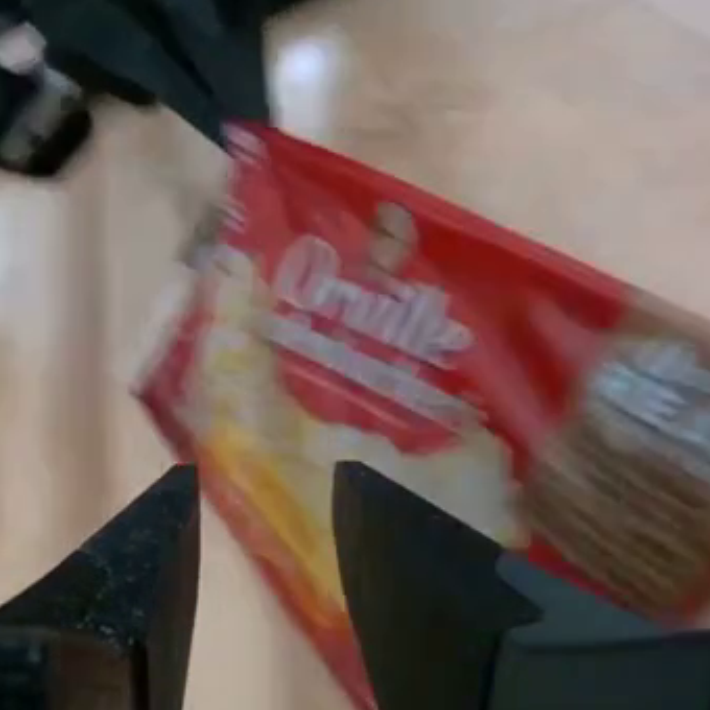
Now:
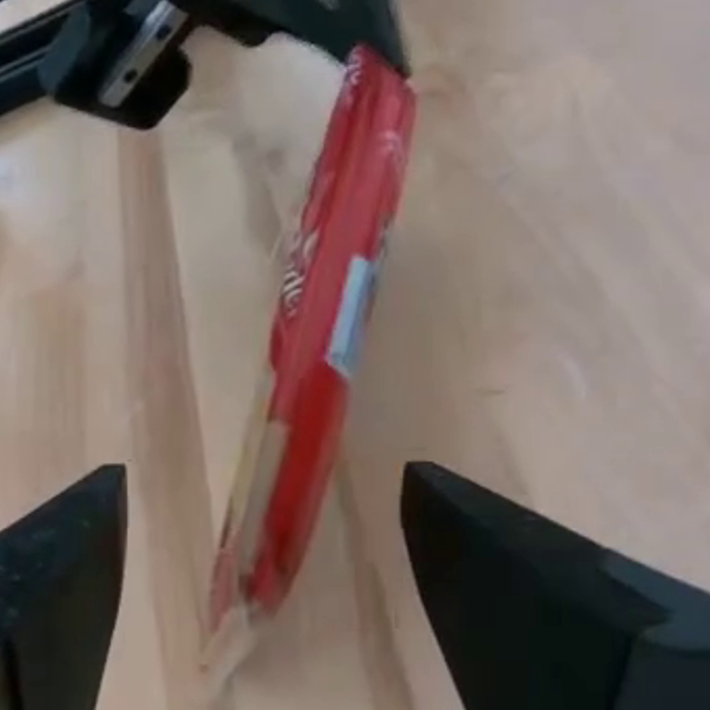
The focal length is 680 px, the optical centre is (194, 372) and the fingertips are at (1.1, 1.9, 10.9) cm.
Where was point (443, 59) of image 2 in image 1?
[394, 99]
